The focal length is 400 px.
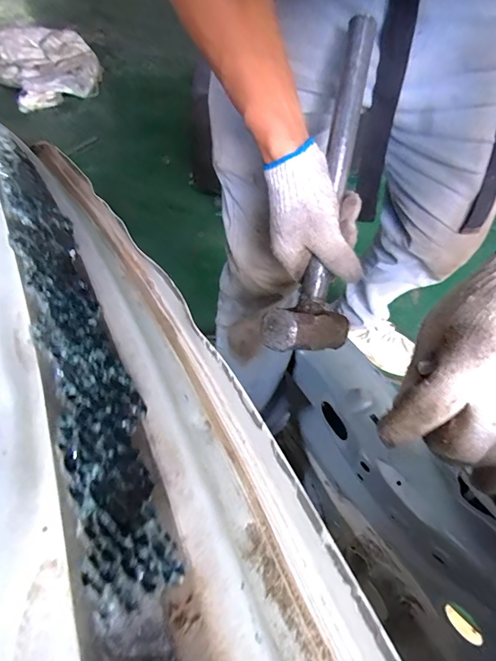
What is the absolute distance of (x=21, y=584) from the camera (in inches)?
2.85

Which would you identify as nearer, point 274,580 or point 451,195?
point 274,580

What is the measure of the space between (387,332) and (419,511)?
1.725 feet

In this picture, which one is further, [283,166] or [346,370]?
[346,370]

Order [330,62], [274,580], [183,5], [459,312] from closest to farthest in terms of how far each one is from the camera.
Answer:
1. [274,580]
2. [459,312]
3. [183,5]
4. [330,62]

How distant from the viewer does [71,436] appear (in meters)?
0.078

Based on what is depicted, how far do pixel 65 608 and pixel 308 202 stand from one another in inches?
13.34

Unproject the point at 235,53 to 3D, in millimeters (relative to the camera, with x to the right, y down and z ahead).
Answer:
(-10, -232, 333)

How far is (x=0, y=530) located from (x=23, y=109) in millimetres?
2554

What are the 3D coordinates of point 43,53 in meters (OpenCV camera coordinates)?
(-1.077, -1.458, 2.089)

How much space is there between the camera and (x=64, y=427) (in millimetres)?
79

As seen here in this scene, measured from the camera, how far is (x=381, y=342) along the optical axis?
0.934 m

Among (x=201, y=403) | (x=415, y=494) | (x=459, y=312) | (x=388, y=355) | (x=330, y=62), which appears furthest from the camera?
(x=388, y=355)

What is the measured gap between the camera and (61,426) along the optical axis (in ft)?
0.260

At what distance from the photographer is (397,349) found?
95.6 centimetres

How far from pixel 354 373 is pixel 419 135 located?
1.051 ft

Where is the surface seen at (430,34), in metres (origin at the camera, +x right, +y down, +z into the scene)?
(0.194, -0.315, 0.422)

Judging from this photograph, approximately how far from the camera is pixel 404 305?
1.080 meters

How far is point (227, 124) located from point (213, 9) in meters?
0.110

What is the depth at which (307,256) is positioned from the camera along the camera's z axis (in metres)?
0.391

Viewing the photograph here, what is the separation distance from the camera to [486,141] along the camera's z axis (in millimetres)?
493

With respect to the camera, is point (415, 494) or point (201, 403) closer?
point (201, 403)

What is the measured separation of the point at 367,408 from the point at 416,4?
0.446 m
